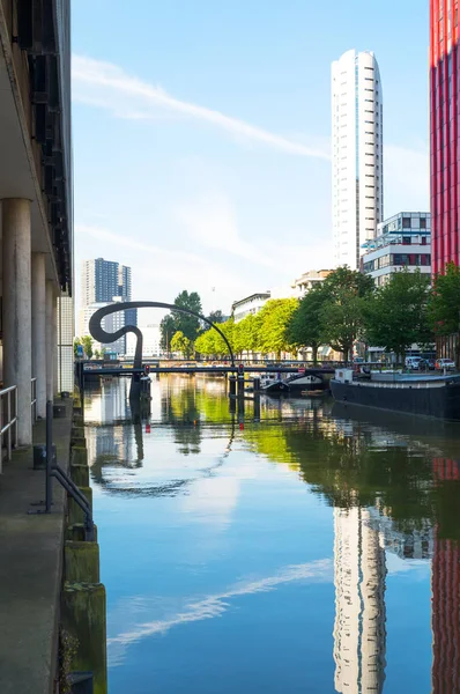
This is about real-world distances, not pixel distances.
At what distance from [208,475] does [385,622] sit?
21129mm

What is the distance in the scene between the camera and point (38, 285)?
115 feet

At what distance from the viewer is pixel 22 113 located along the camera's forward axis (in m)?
14.4

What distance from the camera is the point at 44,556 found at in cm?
1084

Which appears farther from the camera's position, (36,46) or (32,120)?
(32,120)

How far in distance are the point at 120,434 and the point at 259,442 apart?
1197 cm

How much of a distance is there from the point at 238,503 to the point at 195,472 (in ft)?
29.6

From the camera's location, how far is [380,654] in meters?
16.4

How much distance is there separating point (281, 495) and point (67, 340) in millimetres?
36188

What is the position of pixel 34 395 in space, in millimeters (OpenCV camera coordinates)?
(-7825, 1916, 34344)

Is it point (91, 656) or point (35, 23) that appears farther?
point (35, 23)

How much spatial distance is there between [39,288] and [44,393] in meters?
4.34

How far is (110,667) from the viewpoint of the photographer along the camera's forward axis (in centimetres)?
1523

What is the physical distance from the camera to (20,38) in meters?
13.9

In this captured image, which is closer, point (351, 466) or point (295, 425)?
point (351, 466)

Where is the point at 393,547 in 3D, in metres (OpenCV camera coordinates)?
(4.62, 5.67, 24.30)

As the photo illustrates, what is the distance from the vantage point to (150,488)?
35031mm

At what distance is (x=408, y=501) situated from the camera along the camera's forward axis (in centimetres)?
3167

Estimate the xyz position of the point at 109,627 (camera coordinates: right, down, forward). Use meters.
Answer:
(-2.40, 5.57, 17.09)

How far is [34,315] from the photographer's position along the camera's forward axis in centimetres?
3484

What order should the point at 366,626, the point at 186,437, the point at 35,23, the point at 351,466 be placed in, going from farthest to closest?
the point at 186,437 → the point at 351,466 → the point at 366,626 → the point at 35,23

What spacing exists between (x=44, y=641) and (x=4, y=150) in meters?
11.4

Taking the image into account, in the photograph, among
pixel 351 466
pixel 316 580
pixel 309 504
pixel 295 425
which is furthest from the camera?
pixel 295 425
